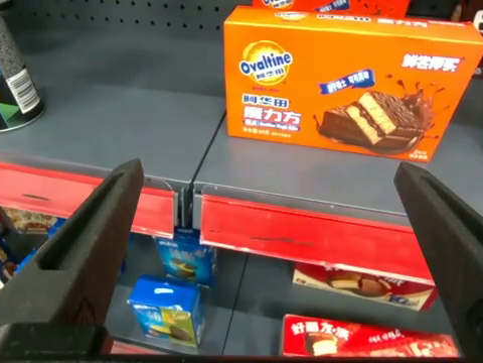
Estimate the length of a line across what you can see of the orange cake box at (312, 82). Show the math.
True size ≈ 17.2 cm
Edge pixels: (226, 76), (461, 93)
Size in the image = sqrt((461 - 226)^2 + (93 - 76)^2) = 236 px
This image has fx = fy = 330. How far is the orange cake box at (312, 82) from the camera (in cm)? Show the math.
Distance from the camera = focal length * true size / size in the image = 330 * 17.2 / 236 = 24.1 cm
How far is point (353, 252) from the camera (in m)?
0.239
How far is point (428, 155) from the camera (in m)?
0.266
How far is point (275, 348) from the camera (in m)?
0.536
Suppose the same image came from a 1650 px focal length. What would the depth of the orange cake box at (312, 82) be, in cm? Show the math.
Distance from the camera = focal length * true size / size in the image = 1650 * 17.2 / 236 = 120.3 cm
